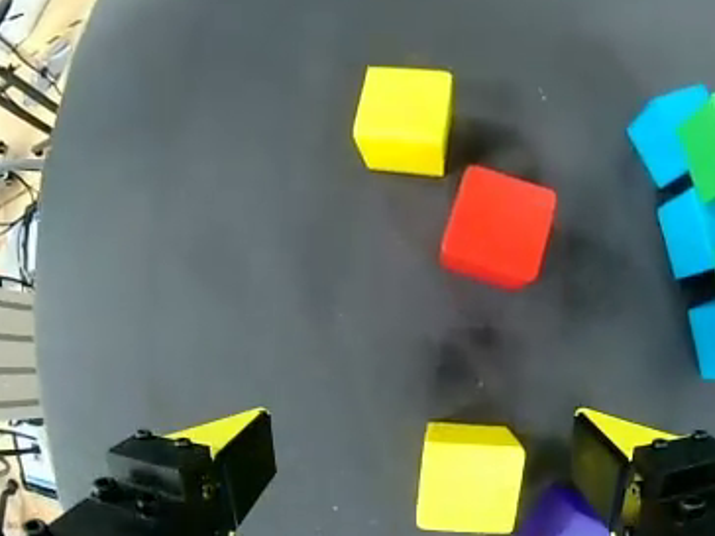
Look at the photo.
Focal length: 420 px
The distance from the camera to the yellow cube at [468, 476] is 11 centimetres.
The distance from the camera to the point at [252, 28] is 19 centimetres.
The distance from the camera to the point at [619, 116] is 15 centimetres.
The distance from the camera to the point at [358, 79] is 17 centimetres.
The distance from the camera to the point at [124, 289] is 18 centimetres.
The distance from the camera to the point at [552, 511] is 11 centimetres.
